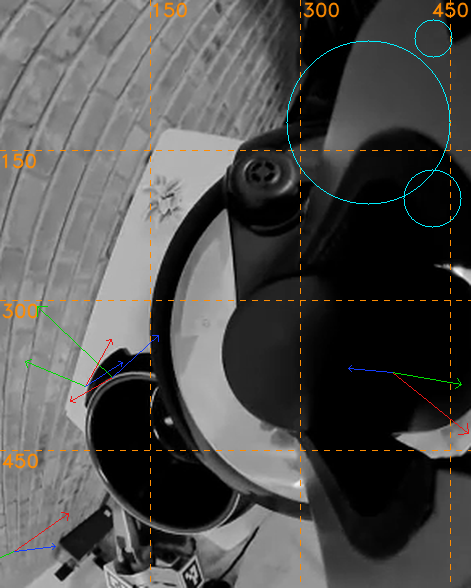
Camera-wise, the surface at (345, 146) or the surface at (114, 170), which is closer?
The surface at (345, 146) is the nearer one.
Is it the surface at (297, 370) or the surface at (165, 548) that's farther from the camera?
It would be the surface at (165, 548).
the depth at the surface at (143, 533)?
Roughly 23.9cm.
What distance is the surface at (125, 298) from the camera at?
Somewhere near 50.0cm.
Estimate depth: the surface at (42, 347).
43.5cm.
